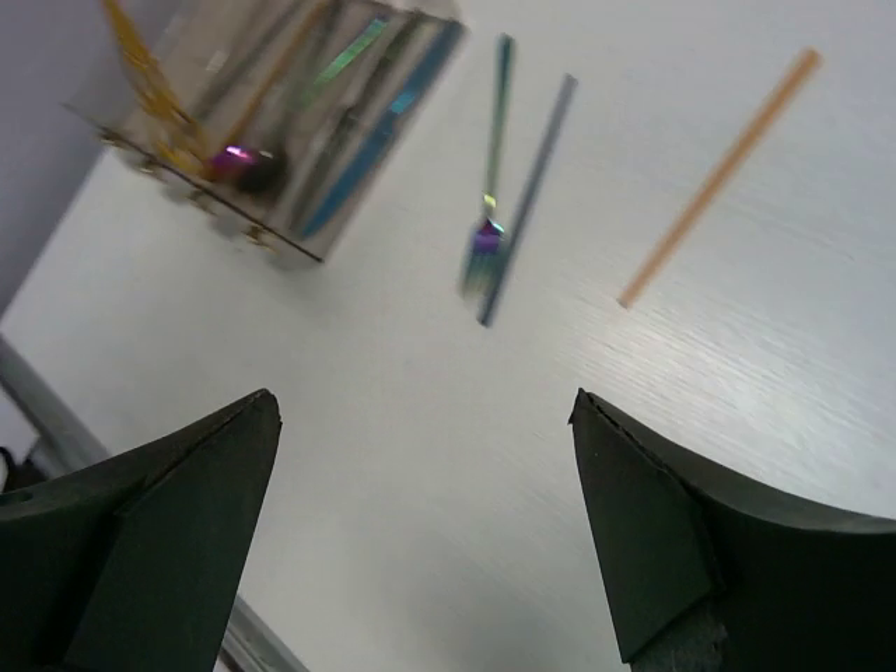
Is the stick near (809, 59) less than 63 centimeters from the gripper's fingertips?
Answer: Yep.
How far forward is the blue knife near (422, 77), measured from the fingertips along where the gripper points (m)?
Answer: Approximately 0.359 meters.
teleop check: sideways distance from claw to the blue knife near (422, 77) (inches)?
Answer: I'd say 0.7 inches left.
